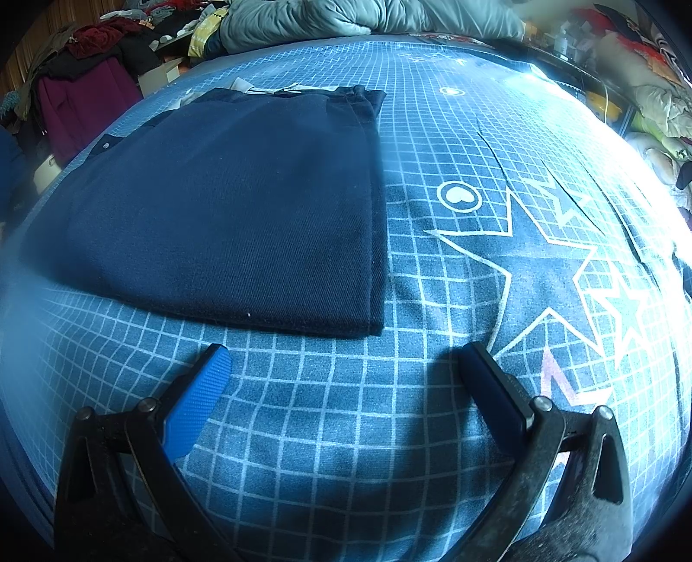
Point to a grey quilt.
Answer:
(346, 17)

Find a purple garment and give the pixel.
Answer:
(82, 103)

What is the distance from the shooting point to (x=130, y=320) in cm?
11.9

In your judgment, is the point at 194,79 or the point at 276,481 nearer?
the point at 276,481

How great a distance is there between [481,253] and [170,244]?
16.6 cm

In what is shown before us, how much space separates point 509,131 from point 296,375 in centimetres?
27.9

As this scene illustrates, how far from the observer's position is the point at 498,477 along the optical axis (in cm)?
6.7

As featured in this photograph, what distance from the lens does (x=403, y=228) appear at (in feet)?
0.45

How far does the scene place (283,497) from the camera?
7.2 cm

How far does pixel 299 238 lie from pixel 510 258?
0.11 m

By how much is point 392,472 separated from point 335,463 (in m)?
0.02

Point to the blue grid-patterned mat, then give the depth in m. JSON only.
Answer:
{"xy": [346, 432], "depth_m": 0.087}

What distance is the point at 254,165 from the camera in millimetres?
158

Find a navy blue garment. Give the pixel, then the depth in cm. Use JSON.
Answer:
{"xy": [242, 207], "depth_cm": 14.0}

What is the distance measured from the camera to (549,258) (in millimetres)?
114

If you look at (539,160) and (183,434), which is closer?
(183,434)

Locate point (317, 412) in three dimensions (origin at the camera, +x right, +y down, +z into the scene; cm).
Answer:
(-0.9, 5.0, 9.2)

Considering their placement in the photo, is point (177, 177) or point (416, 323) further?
point (177, 177)

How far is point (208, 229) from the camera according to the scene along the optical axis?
13.2cm

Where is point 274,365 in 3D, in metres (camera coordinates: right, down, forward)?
(-0.028, 0.035, 0.104)

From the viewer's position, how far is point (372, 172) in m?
0.15
